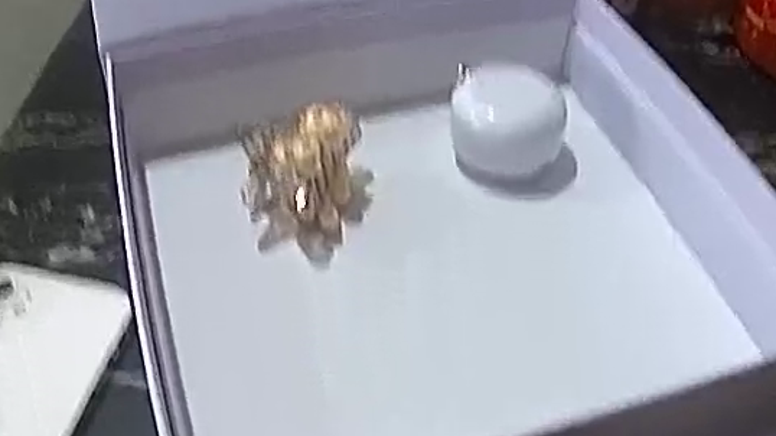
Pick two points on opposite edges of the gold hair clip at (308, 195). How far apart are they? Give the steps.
Physical span ≈ 5.7 cm
Endpoints: (293, 118), (322, 259)
Span in the image = √((322 − 293)² + (259 − 118)²) = 144 px
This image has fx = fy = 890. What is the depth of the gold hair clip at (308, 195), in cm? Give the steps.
Distance = focal length × physical span ÷ span in the image = 890 × 5.7 ÷ 144 = 35.2 cm
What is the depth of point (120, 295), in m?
0.324
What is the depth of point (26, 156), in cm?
38.4
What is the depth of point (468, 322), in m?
0.331
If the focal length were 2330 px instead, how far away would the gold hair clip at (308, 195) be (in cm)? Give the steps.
Distance = focal length × physical span ÷ span in the image = 2330 × 5.7 ÷ 144 = 92.2 cm
